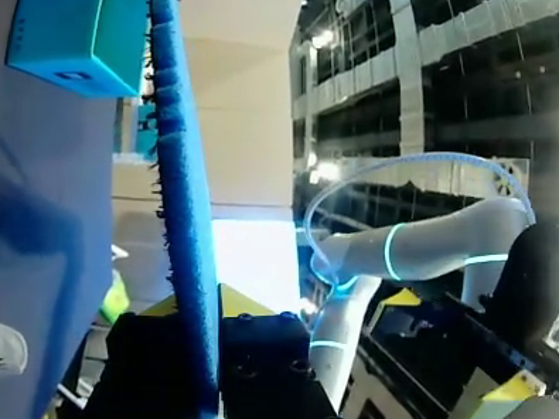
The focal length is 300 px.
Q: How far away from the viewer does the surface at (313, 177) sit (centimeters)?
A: The depth is 659.0 cm.
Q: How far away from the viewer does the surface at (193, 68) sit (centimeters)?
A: The depth is 229.5 cm.
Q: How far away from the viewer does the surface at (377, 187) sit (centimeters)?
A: The depth is 523.0 cm.
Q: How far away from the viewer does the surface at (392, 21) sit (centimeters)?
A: The depth is 405.4 cm.
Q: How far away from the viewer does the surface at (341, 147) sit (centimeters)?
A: The depth is 591.3 cm.
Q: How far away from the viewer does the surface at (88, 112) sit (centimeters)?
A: The depth is 60.7 cm.
